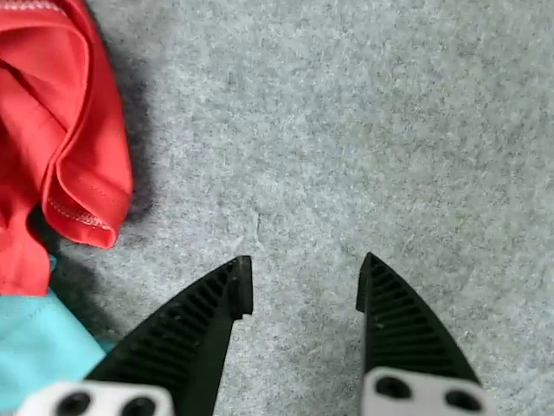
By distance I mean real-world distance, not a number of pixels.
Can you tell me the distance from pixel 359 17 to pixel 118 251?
0.170 meters

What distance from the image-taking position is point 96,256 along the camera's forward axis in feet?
0.692

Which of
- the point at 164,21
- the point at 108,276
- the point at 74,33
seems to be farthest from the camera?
the point at 108,276

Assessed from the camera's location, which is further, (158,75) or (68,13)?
(158,75)

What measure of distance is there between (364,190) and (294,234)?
4.4cm

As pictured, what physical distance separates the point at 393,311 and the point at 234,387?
6.56 inches

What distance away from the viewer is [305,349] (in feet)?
0.756

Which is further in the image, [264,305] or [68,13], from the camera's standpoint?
[264,305]

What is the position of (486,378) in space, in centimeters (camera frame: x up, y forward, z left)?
(-10.6, 23.8, -13.3)

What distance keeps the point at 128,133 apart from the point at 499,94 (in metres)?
0.187

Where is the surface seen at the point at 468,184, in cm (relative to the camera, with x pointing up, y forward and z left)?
(1.0, 21.0, -10.8)

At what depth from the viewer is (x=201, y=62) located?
188 mm

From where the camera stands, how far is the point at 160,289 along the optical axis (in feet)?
0.714

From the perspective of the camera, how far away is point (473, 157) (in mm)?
206

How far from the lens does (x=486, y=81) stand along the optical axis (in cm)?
19.8

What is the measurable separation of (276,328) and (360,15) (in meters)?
0.170

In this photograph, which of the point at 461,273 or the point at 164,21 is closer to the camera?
the point at 164,21

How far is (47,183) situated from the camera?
0.547 feet

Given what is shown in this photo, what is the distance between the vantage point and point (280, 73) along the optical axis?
7.53 inches

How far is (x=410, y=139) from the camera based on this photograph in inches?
7.99

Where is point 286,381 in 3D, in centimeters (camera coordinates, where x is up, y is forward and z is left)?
(-10.6, 23.6, -1.2)

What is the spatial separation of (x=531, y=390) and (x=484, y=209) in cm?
12.5

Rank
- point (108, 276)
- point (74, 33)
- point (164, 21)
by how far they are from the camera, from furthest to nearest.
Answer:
point (108, 276) > point (164, 21) > point (74, 33)
